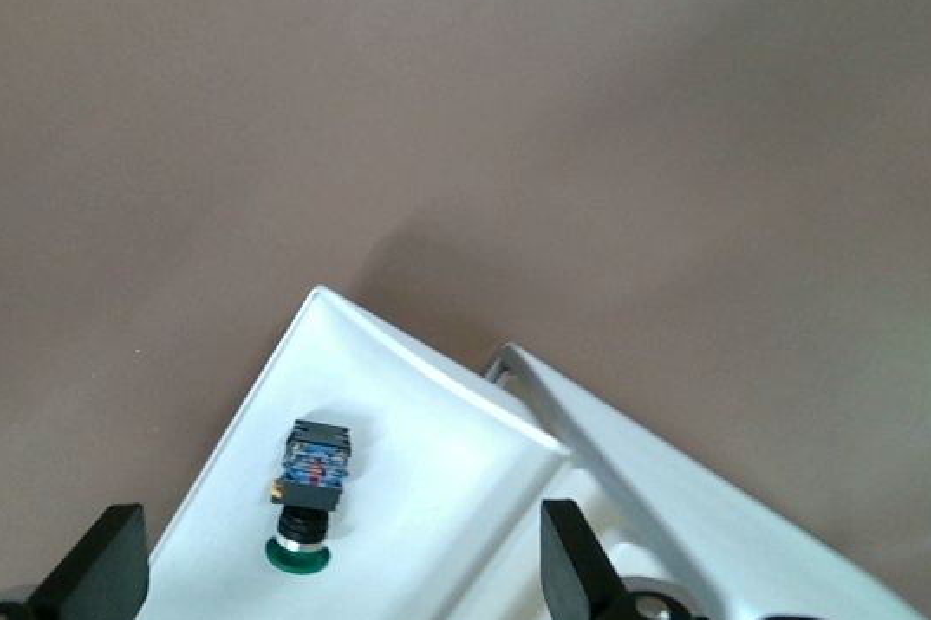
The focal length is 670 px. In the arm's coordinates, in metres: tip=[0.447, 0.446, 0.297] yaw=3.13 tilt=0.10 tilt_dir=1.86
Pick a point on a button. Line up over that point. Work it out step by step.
Button: at (312, 482)
Spot straight below the gripper: (352, 307)
Offset right in the image ≈ -0.024 m
Offset up in the image ≈ -0.096 m
Image right, in the arm's axes = (cos(yaw), sin(yaw)) = (cos(3.13), sin(3.13)) = (-1.000, 0.012)
Image up, in the arm's axes = (-sin(yaw), cos(yaw)) = (-0.012, -1.000)
Move = offset right · image right + offset up · image up = -0.024 · (-1.000, 0.012) + (-0.096) · (-0.012, -1.000) = (0.025, 0.096) m
Goal = tip + move = (0.447, 0.446) + (0.025, 0.096) = (0.472, 0.542) m
Distance to move = √(0.025² + 0.096²) = 0.099 m
Already lined up (within 0.02 m)? 0.099 ≥ 0.02, so no
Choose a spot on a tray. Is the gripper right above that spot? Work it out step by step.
Tray: at (418, 423)
Spot straight below the gripper: (352, 307)
Offset right in the image ≈ 0.037 m
Offset up in the image ≈ -0.078 m
Image right, in the arm's axes = (cos(yaw), sin(yaw)) = (cos(3.13), sin(3.13)) = (-1.000, 0.012)
Image up, in the arm's axes = (-sin(yaw), cos(yaw)) = (-0.012, -1.000)
Move = offset right · image right + offset up · image up = 0.037 · (-1.000, 0.012) + (-0.078) · (-0.012, -1.000) = (-0.036, 0.078) m
Goal = tip + move = (0.447, 0.446) + (-0.036, 0.078) = (0.411, 0.524) m
Distance to move = √((-0.036)² + 0.078²) = 0.086 m
Lined up (within 0.02 m)? 0.086 ≥ 0.02, so no
